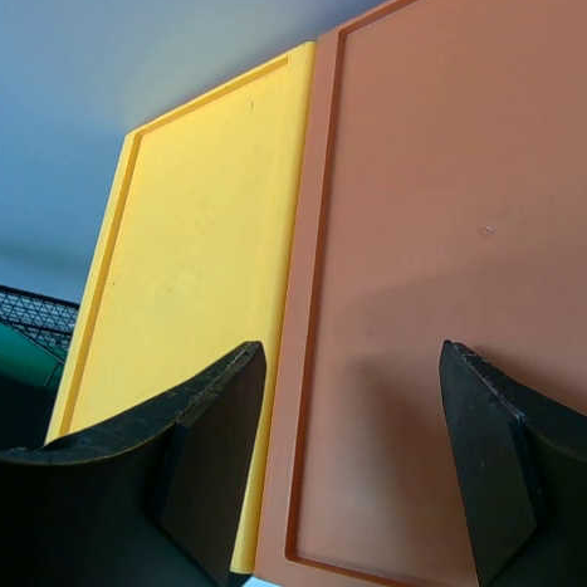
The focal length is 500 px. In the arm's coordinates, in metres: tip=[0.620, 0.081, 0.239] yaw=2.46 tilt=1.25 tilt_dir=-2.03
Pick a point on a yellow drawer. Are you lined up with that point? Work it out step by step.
Yellow drawer: pixel (186, 279)
Going straight down, the gripper lands at: (405, 367)
Gap right in the image ~ -0.123 m
Gap up in the image ~ 0.056 m
Image right, in the arm's axes = (cos(yaw), sin(yaw)) = (cos(2.46), sin(2.46)) = (-0.777, 0.630)
Image up, in the arm's axes = (-sin(yaw), cos(yaw)) = (-0.630, -0.777)
Move = gap right * image right + gap up * image up = -0.123 * (-0.777, 0.630) + 0.056 * (-0.630, -0.777) = (0.060, -0.121) m
Target = tip + move = (0.620, 0.081) + (0.060, -0.121) = (0.680, -0.040) m
Length of the move = sqrt(0.060**2 + (-0.121)**2) = 0.135 m
Lined up (within 0.02 m)? 0.135 >= 0.02, so no
